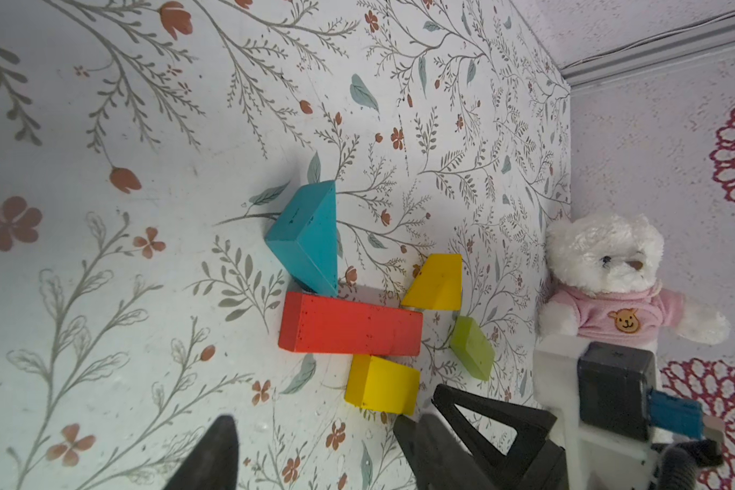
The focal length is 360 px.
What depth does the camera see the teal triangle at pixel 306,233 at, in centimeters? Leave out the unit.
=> 17.6
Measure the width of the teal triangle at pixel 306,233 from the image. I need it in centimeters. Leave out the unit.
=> 3.8
